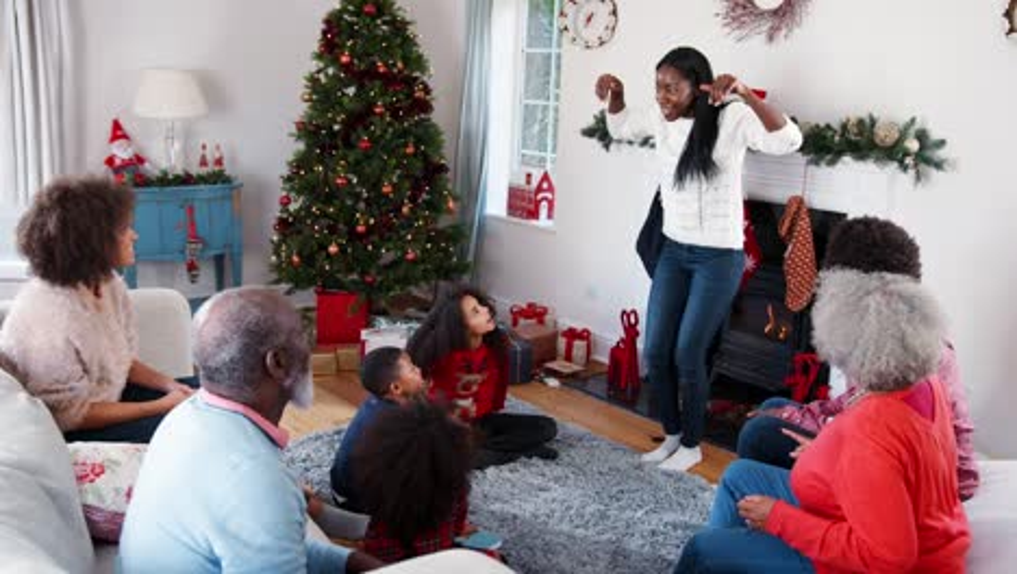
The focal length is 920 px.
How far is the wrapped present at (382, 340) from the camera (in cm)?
437.1
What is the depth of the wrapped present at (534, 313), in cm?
499.6
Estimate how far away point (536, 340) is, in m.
4.773
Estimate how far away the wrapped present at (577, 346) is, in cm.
475.0
